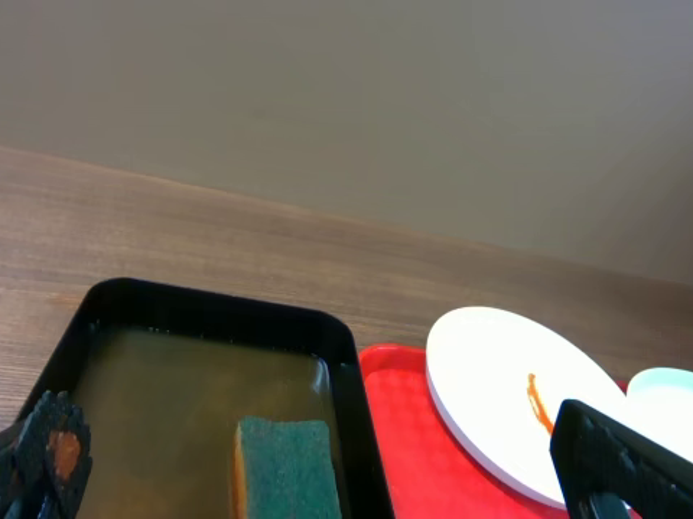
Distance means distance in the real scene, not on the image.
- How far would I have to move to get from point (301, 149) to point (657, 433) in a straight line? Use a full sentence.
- A string stretched from point (301, 149) to point (657, 433) would measure 46.9 cm.
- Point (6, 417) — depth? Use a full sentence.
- Point (6, 417) is at a depth of 24.9 cm.
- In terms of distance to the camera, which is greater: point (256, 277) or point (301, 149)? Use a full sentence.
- When point (256, 277) and point (301, 149) are compared by camera distance, the farther is point (301, 149).
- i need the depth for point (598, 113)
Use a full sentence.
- The distance between the lens and point (598, 113) is 63.9 cm.
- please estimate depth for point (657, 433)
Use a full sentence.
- Point (657, 433) has a depth from the camera of 41.1 cm.
